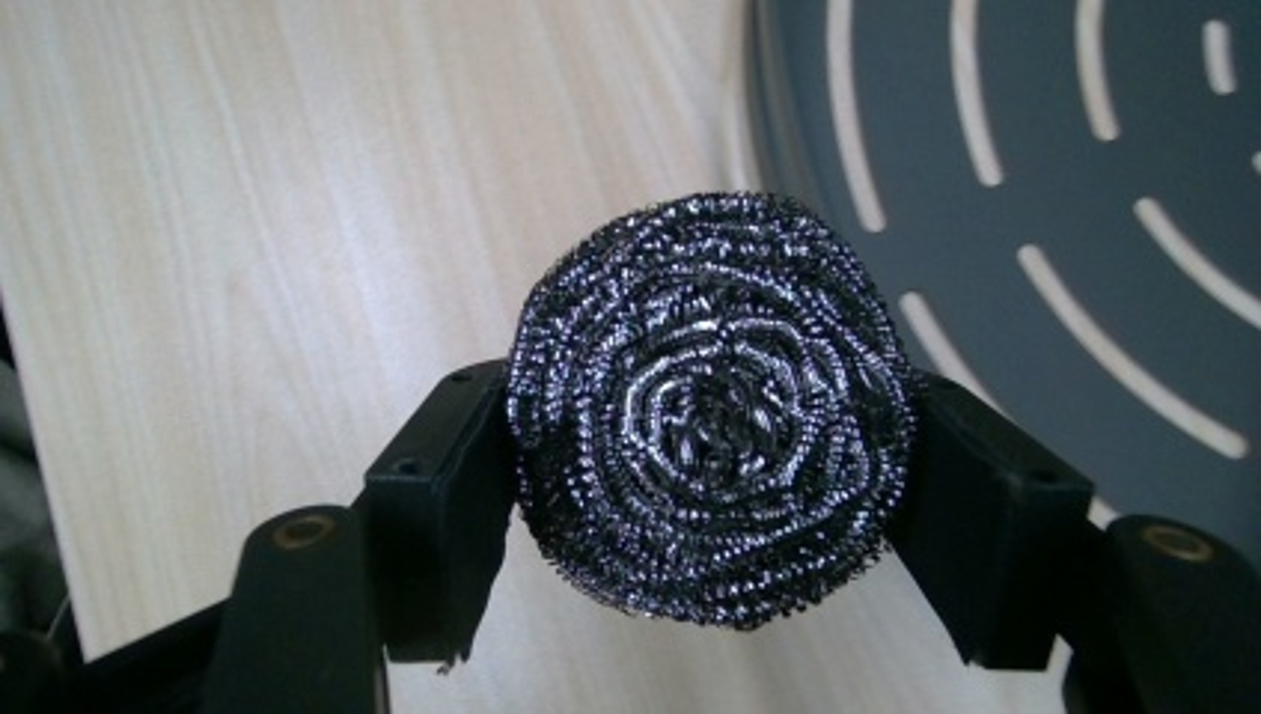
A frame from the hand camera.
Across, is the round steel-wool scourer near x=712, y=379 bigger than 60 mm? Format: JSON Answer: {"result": false}
